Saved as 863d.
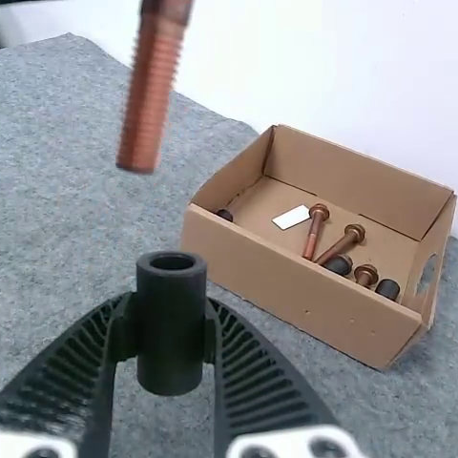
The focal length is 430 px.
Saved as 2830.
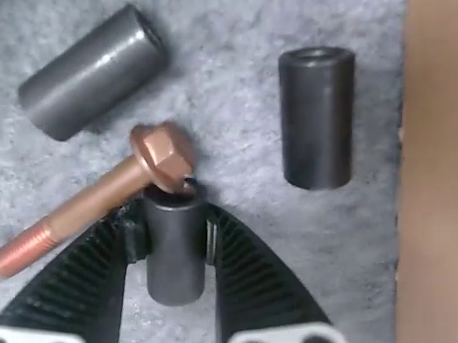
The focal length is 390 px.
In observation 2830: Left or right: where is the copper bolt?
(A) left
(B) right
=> A
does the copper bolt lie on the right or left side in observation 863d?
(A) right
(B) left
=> A
